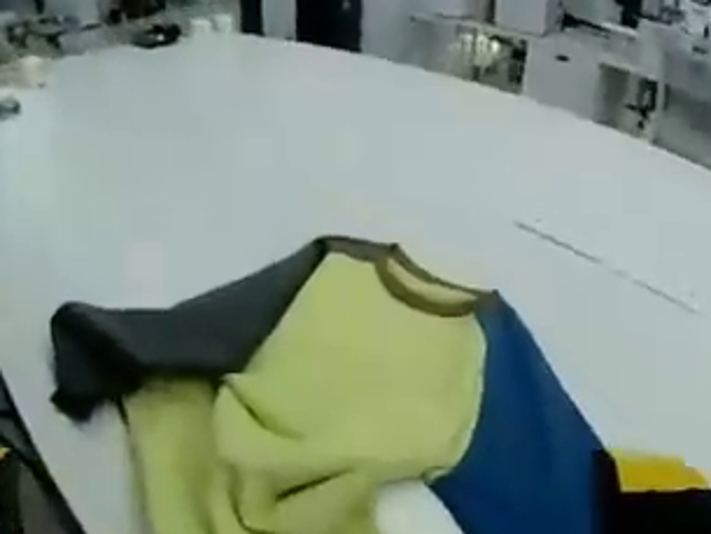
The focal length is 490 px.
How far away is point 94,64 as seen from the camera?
1309mm

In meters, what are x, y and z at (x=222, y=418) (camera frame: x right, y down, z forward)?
(-0.089, 0.104, 0.317)

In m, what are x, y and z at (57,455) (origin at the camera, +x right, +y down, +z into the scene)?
(-0.212, 0.141, 0.292)

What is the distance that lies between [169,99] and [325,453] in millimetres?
912

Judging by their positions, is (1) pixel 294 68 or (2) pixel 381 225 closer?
(2) pixel 381 225

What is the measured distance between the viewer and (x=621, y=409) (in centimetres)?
36.6

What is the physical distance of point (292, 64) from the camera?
1246 mm

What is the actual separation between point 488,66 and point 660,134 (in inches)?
85.55

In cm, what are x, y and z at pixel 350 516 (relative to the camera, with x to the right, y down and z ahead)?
(0.0, 15.0, 27.0)

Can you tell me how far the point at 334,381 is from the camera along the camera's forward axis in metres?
0.374

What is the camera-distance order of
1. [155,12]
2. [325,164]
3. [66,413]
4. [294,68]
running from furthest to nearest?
[155,12] → [294,68] → [325,164] → [66,413]

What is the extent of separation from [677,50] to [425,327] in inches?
67.24

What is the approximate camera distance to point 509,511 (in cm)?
29.0

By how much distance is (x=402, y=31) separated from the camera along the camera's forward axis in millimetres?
2887

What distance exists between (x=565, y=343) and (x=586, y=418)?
8.9cm

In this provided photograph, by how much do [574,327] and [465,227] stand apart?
0.197 metres

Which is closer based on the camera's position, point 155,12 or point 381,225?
point 381,225

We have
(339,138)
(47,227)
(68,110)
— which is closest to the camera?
(47,227)

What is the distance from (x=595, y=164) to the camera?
2.636 feet

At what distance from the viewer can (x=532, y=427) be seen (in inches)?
13.63

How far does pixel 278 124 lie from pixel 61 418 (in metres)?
0.649

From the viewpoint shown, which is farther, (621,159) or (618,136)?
(618,136)

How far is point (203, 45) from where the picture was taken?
1.474 meters
